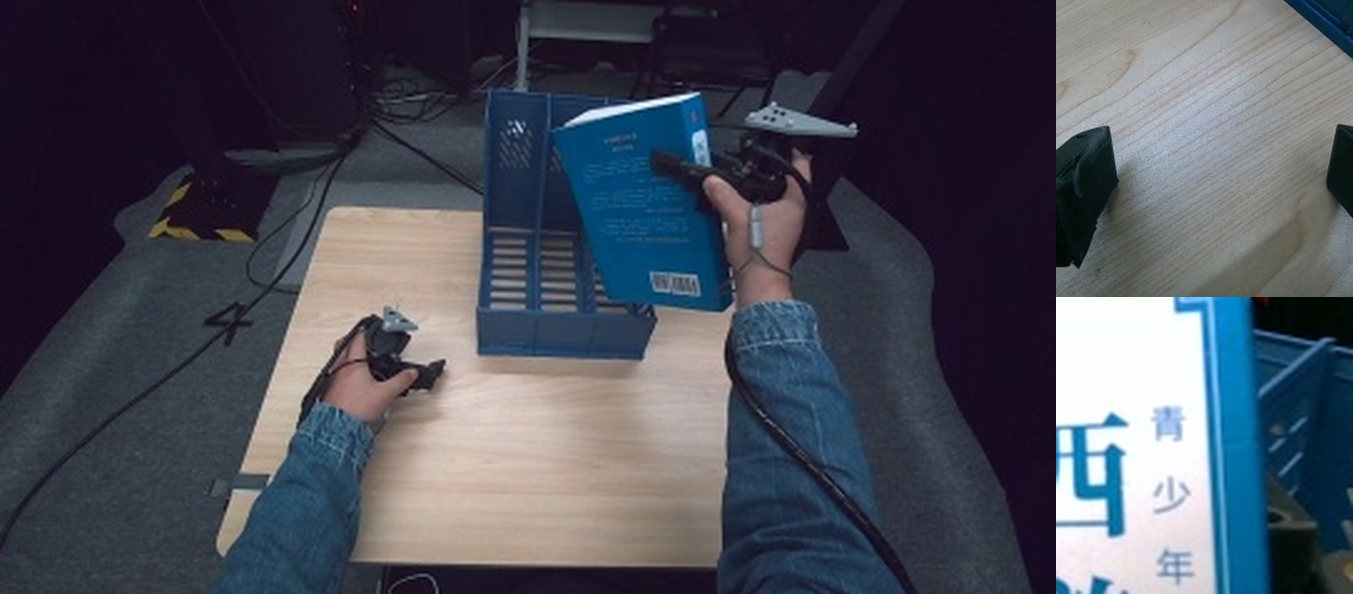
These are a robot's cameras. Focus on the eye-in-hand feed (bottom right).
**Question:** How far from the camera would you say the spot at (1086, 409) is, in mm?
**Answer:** about 67 mm

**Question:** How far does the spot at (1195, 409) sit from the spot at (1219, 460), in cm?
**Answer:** about 0.6 cm

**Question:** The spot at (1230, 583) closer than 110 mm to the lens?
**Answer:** yes

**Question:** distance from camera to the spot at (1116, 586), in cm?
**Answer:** about 6.8 cm

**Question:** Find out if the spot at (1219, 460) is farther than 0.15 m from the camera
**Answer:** no

